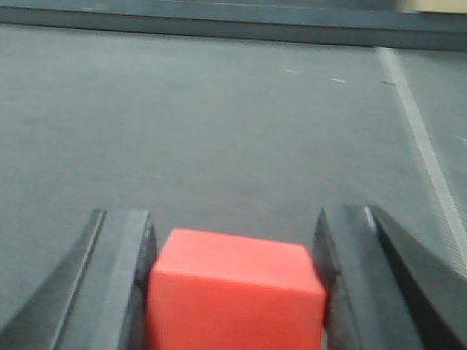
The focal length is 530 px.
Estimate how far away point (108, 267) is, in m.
0.090
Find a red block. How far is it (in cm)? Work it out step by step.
Pixel: (237, 303)
Edges: (148, 300), (324, 303)
Size in pixels = √((324 − 148)² + (303 − 300)²) = 176 px
Physical size ≈ 3.1 cm
Depth = focal length × physical size ÷ size in pixels = 530 × 3.1 ÷ 176 = 9.3 cm
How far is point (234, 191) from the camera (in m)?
0.621
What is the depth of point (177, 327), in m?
0.095
